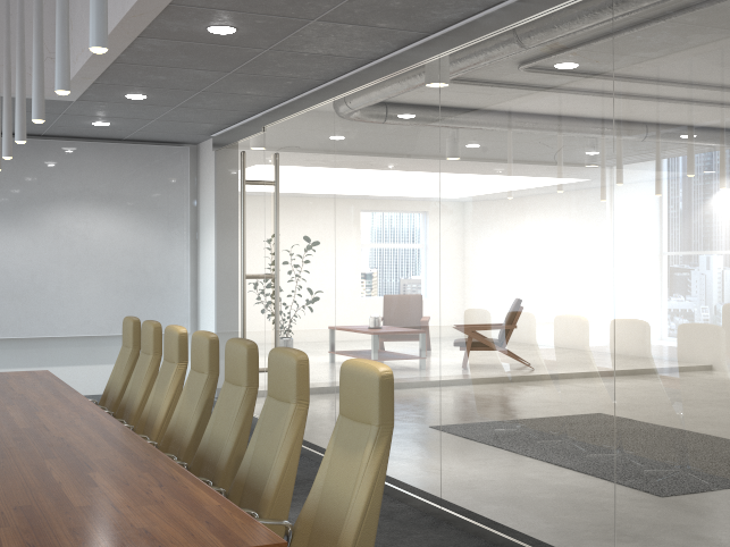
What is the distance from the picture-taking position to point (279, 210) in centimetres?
1046

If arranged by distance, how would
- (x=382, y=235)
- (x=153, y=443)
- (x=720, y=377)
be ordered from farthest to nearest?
(x=382, y=235) > (x=153, y=443) > (x=720, y=377)

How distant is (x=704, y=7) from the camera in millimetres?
4791

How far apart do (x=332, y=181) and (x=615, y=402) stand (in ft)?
14.3

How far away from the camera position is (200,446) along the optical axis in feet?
19.5

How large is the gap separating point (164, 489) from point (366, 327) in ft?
14.4

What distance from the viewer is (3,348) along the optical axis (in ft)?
41.6

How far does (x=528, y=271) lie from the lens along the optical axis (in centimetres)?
620

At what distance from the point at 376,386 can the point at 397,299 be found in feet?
12.2

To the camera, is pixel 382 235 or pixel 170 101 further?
pixel 170 101

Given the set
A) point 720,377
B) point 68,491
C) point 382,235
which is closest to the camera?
point 68,491

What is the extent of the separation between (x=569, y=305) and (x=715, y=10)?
1868 mm

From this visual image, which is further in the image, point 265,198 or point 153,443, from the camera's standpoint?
point 265,198

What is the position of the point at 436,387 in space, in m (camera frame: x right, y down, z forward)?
(0.52, 0.83, 7.32)

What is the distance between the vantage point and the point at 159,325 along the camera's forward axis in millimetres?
7862

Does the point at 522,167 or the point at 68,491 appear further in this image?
the point at 522,167

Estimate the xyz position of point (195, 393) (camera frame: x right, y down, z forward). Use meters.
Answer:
(-1.07, 0.76, 6.45)

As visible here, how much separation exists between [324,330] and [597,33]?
454cm

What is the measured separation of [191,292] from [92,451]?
863 centimetres

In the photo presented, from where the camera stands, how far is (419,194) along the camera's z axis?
24.8 ft

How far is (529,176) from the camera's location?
6189 mm

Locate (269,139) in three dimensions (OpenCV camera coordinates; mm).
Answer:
(-1014, -1434, 10756)

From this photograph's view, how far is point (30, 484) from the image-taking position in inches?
170
